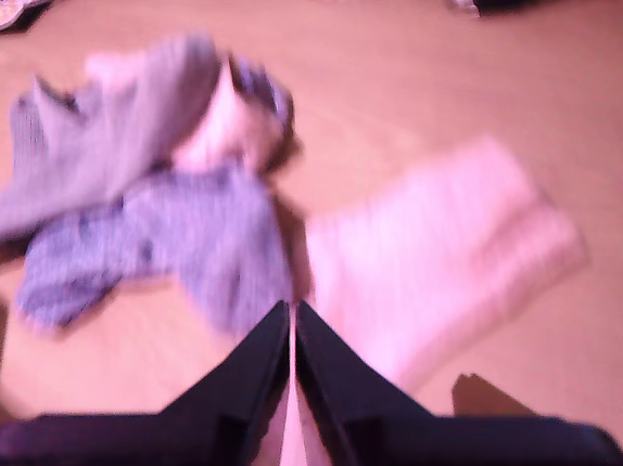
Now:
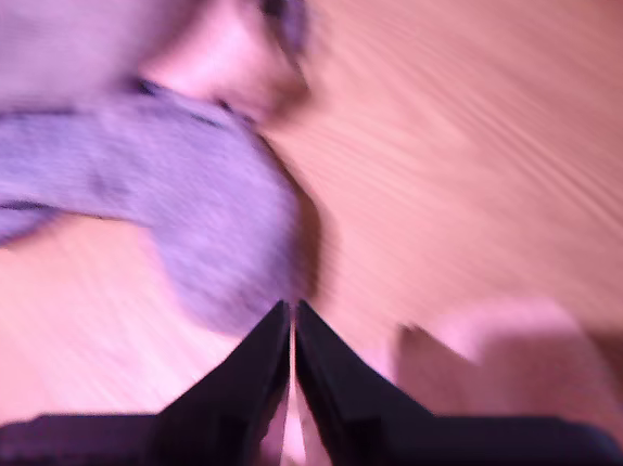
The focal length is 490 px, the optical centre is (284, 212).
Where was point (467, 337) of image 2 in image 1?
[462, 275]
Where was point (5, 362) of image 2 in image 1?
hidden
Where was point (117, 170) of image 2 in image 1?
[144, 231]
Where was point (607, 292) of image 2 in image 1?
[563, 206]
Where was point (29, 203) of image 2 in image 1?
[76, 274]
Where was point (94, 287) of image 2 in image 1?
[140, 334]
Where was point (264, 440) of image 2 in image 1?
on the gripper
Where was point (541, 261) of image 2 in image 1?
[502, 201]
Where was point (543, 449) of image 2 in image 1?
on the gripper
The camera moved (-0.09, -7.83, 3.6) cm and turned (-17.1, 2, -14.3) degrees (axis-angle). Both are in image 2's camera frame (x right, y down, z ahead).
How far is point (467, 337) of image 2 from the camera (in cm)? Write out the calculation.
Match in image 1: (462, 275)
Lens distortion: small
Without the rotation = (462, 275) rotated by (17.1, -2, 14.3) degrees = (439, 169)
Parallax in y = 169 - 337 = -168 px
Pixels from centre = 169 - 212 = -43 px
Depth = (focal length × move down - pixels from centre × move ahead) / parallax = (490 × (-7.83) - (-43) × 3.6) / (-168) = (-3836.7 - (-154.8)) / (-168) = -3681.9 / (-168) = 21.9 cm
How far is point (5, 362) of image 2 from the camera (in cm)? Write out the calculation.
Match in image 1: hidden, so can't triangulate
Depth ≈ 25.0 cm
